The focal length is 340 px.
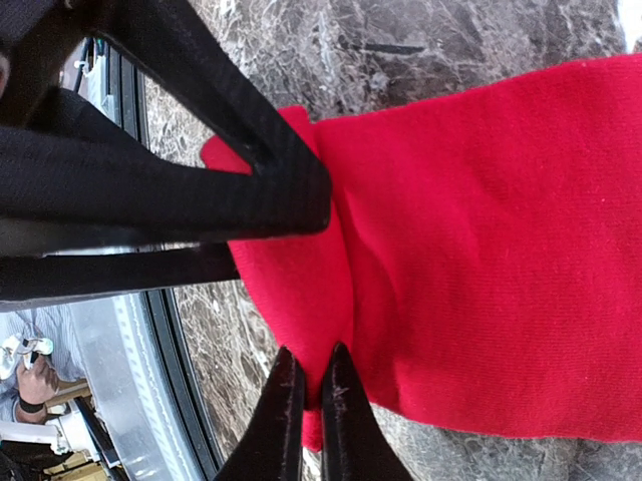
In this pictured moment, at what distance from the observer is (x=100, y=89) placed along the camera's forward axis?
0.741ft

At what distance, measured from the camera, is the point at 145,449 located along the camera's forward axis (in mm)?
300

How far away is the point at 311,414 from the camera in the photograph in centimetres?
7.3

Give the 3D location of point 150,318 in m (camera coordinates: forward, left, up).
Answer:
(0.207, 0.106, -0.051)

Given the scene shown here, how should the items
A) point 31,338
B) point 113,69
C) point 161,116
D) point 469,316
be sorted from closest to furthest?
point 469,316 → point 161,116 → point 113,69 → point 31,338

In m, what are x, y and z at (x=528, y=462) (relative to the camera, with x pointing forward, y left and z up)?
(0.064, -0.056, -0.057)

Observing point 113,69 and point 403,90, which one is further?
point 113,69

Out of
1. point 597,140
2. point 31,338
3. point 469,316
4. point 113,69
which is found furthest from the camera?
point 31,338

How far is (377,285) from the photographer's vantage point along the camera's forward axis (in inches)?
3.24

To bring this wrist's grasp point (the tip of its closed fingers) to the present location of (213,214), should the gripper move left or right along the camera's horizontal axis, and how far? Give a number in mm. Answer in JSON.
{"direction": "left", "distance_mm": 17}

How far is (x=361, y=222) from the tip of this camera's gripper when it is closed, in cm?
3.6

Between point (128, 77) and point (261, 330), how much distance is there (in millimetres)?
186

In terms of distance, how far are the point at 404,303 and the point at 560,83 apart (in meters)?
0.059

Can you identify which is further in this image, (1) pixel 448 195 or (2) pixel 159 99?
(2) pixel 159 99

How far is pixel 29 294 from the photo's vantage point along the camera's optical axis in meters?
0.061

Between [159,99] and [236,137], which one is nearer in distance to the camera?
[236,137]

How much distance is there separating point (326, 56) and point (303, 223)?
54 mm

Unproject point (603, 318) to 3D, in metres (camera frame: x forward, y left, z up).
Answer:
(0.049, -0.057, -0.015)

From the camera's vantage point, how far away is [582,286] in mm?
52

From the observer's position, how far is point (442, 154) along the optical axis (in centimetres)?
6.8

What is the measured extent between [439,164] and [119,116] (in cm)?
22.3

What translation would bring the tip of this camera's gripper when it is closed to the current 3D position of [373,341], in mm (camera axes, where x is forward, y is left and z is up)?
(5, -15, 4)

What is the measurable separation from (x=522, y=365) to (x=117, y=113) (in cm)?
26.0

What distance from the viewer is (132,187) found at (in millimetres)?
42

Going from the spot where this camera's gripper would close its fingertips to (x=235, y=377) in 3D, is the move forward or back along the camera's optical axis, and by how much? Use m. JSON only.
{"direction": "forward", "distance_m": 0.065}

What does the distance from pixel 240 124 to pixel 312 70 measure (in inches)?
1.78

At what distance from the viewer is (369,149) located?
0.257ft
